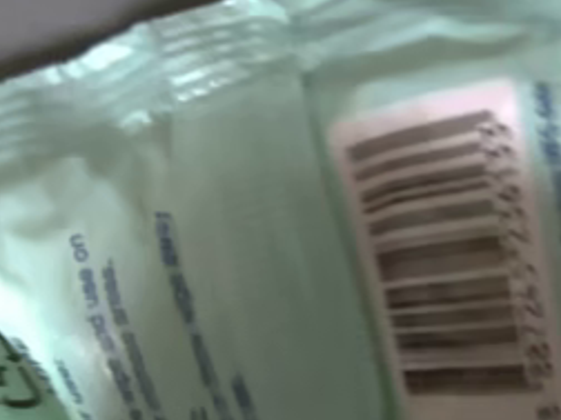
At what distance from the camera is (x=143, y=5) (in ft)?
0.249

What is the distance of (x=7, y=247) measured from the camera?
72 millimetres

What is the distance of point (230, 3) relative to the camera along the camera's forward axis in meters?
0.073

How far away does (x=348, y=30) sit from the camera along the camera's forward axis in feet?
0.228

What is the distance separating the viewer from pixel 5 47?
7.9 centimetres

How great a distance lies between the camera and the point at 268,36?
2.80 inches
